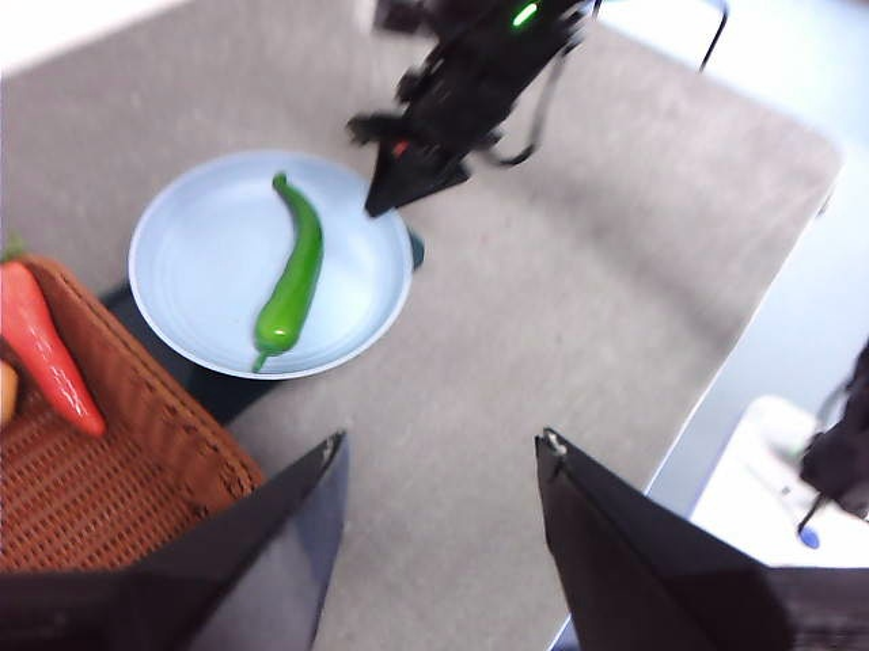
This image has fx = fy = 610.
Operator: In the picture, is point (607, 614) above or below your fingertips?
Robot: below
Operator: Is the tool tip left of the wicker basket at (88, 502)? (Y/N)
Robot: N
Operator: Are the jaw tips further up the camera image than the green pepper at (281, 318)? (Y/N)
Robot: N
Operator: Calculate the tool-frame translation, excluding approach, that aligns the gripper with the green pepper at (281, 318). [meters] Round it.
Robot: left 0.13 meters; down 0.10 meters
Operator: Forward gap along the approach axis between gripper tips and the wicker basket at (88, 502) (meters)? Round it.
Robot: 0.25 meters
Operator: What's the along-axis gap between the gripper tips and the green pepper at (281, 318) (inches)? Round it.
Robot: 14 inches
